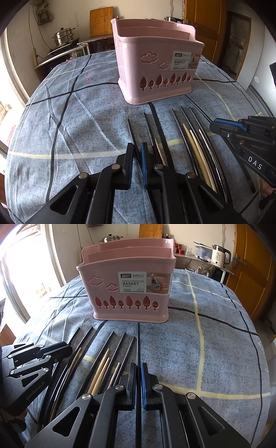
Tell me the distance between the camera and the tablecloth @ (69, 120). Measure in m. Use a full sentence.
Looking through the camera, the tablecloth @ (69, 120) is about 0.152 m away.
Tell me the distance between the camera and the spot at (162, 136). Measure in m. Use a full sentence.
Looking through the camera, the spot at (162, 136) is about 0.136 m away.
Tell me the distance between the camera and the pink divided chopstick basket @ (155, 65). Measure in m. Use a full sentence.
Looking through the camera, the pink divided chopstick basket @ (155, 65) is about 0.135 m away.
Tell me the distance between the camera and the spot at (132, 90). Measure in m. Use a full sentence.
Looking through the camera, the spot at (132, 90) is about 0.161 m away.
Tell me the distance between the camera and the spot at (158, 46). Measure in m. Use a full sentence.
Looking through the camera, the spot at (158, 46) is about 0.111 m away.
Tell me the distance between the camera and the spot at (183, 50). Measure in m. Use a full sentence.
Looking through the camera, the spot at (183, 50) is about 0.123 m away.
How much distance separates the camera from the spot at (200, 157) in m? Use a full sentence.
The distance from the camera to the spot at (200, 157) is 0.111 m.
